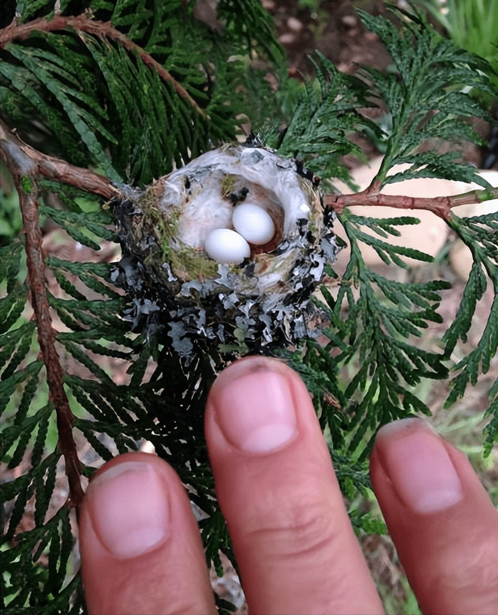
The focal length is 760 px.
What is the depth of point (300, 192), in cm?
18.1
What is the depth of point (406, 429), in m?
0.151
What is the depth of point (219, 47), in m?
0.232
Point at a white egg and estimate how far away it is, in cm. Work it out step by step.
Pixel: (226, 246)
Endpoints: (205, 239), (250, 253)
Span in pixels = sqrt((250 - 205)^2 + (253 - 239)^2) = 47 px
Actual span ≈ 1.2 cm
Depth = focal length * actual span / span in pixels = 760 * 1.2 / 47 = 19.4 cm
